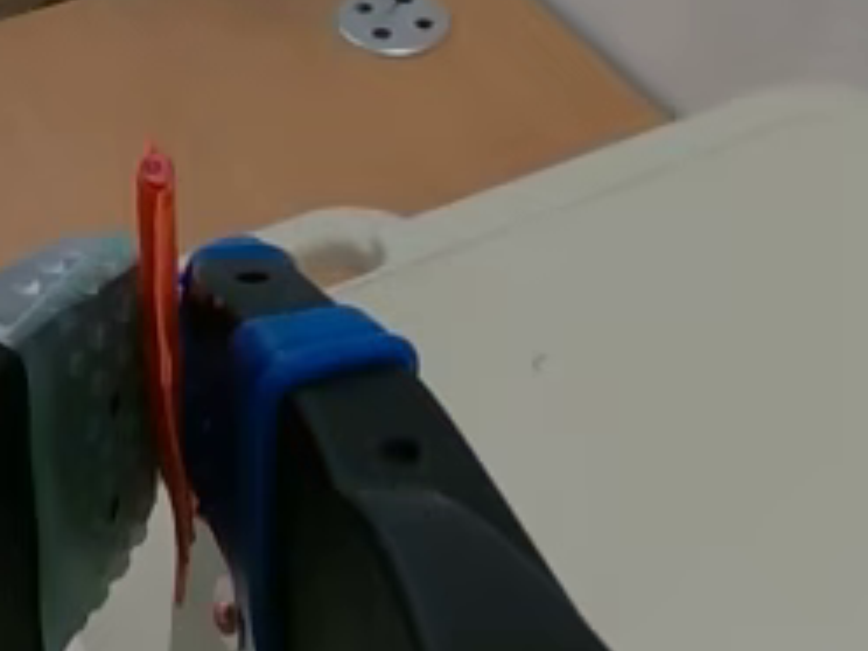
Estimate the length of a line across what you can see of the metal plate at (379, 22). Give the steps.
Actual size ≈ 7.5 cm
Edges: (337, 15), (448, 31)
Size in the image = √((448 - 337)² + (31 - 15)²) = 112 px
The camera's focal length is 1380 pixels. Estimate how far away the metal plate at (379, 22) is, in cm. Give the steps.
Distance from the camera = focal length × actual size / size in the image = 1380 × 7.5 / 112 = 92.4 cm
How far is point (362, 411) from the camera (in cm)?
9.6
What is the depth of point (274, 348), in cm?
10.1
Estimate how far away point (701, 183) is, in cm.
48.4
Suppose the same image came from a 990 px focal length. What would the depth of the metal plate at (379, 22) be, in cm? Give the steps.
Distance from the camera = focal length × actual size / size in the image = 990 × 7.5 / 112 = 66.3 cm
